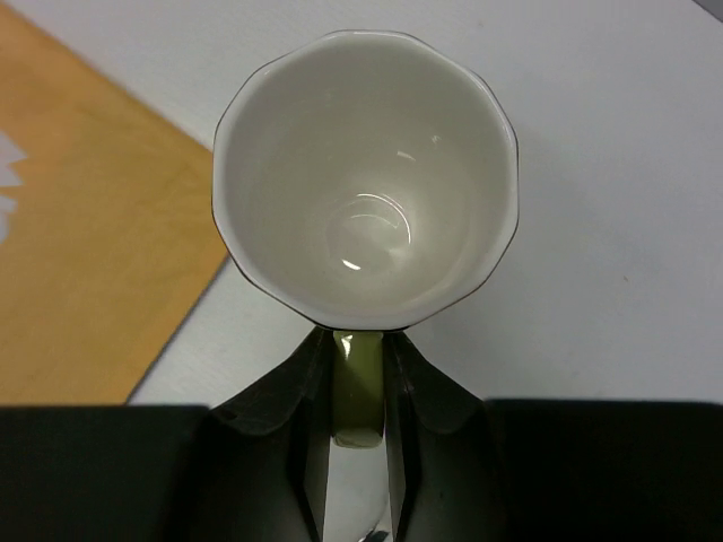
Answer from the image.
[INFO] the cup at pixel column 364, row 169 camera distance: 128 millimetres
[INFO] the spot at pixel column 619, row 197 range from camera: 273 millimetres
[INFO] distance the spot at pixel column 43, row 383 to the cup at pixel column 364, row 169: 240 millimetres
